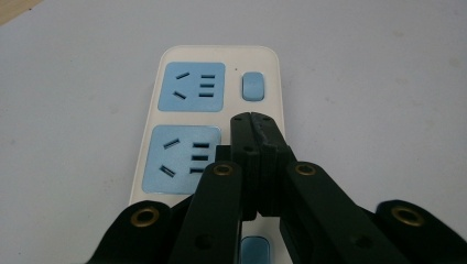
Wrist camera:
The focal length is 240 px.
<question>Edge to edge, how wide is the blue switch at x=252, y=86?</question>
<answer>approx. 1.1 cm</answer>
